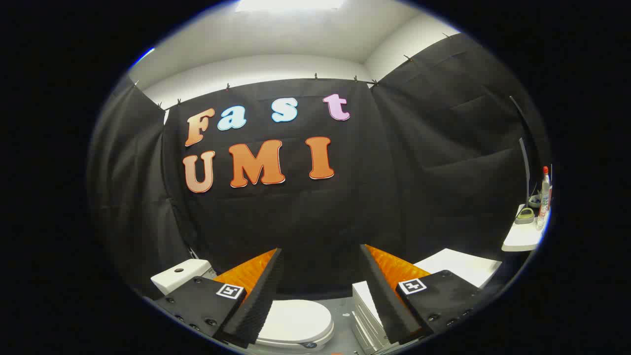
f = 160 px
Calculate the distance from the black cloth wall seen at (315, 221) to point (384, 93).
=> ~153.8 cm
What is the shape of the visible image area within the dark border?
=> The visible image area is roughly oval, with its lower edge cut off by the frame.
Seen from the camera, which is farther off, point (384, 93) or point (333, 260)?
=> point (384, 93)
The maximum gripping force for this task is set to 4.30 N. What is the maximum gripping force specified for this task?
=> 4.30 N
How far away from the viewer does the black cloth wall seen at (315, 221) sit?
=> ~106.7 cm
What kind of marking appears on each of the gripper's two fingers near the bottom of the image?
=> A black-and-white square fiducial marker
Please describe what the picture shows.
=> The picture is a fisheye view of a two-fingered gripper in front of a white toilet, in a space lined with black fabric on which colourful letters spell "Fast UMI".
